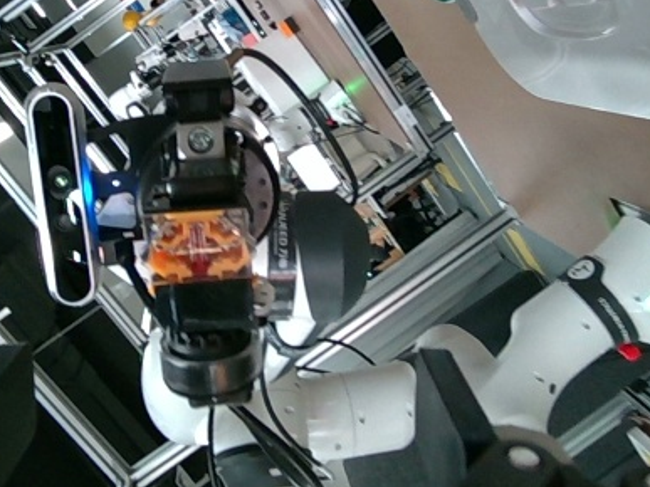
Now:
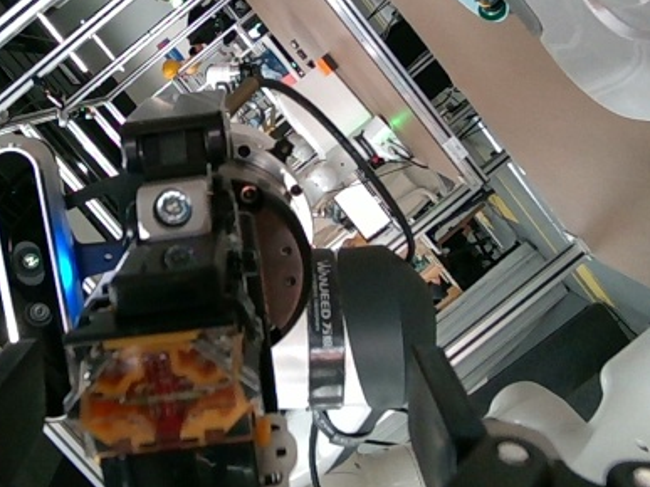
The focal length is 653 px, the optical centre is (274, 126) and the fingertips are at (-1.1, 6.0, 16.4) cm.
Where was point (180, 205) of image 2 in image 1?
[205, 138]
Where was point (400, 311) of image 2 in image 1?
[343, 243]
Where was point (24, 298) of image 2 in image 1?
[54, 210]
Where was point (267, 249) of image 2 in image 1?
[249, 178]
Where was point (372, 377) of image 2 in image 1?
[316, 294]
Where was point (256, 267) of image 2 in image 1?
[245, 187]
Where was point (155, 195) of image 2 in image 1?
[188, 131]
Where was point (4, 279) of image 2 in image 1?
[40, 194]
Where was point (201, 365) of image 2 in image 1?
[223, 232]
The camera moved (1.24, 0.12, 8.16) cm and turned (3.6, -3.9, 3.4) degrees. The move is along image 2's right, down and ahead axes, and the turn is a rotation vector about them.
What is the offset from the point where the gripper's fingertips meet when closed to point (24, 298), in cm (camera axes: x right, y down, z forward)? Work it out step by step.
In image 1: (54, 210)
Lens distortion: small
With the camera's turn undone = (54, 210) rotated by (-3.6, 3.9, -3.4) degrees = (107, 262)
Disparity in x = 107 − 24 = 83 px
Pixels from centre = 107 − 274 = -167 px
Depth = (focal length × move right − pixels from centre × move ahead) / disparity = (653 × 1.24 − (-167) × 8.16) / 83 = (809.72 − (-1362.72)) / 83 = 2172.44 / 83 = 26.2 cm
Right of the camera = (x − centre x) × depth / focal length = (24 − 274) × 26.2 / 653 = -10.0 cm
Down from the camera = (y − centre y) × depth / focal length = (298 − 126) × 26.2 / 653 = 6.9 cm
Offset = (right, down, depth) − fingertips = (-10.0, 6.9, 26.2) − (-1.1, 6.0, 16.4) = (-8.9, 0.9, 9.8) cm
Would closing now pinch that exact spot? no
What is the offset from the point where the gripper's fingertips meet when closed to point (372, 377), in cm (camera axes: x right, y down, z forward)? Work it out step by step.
In image 1: (316, 294)
Lens distortion: small
With the camera's turn undone = (316, 294) rotated by (-3.6, 3.9, -3.4) degrees = (374, 336)
Disparity in y = 336 − 377 = -41 px
Pixels from centre = 336 − 126 = 210 px
Depth = (focal length × move down − pixels from centre × move ahead) / disparity = (653 × 0.12 − 210 × 8.16) / (-41) = (78.36 − 1713.6) / (-41) = -1635.24 / (-41) = 39.9 cm
Right of the camera = (x − centre x) × depth / focal length = (372 − 274) × 39.9 / 653 = 6.0 cm
Down from the camera = (y − centre y) × depth / focal length = (377 − 126) × 39.9 / 653 = 15.3 cm
Offset = (right, down, depth) − fingertips = (6.0, 15.3, 39.9) − (-1.1, 6.0, 16.4) = (7.1, 9.3, 23.5) cm
Would closing now pinch that exact spot? no
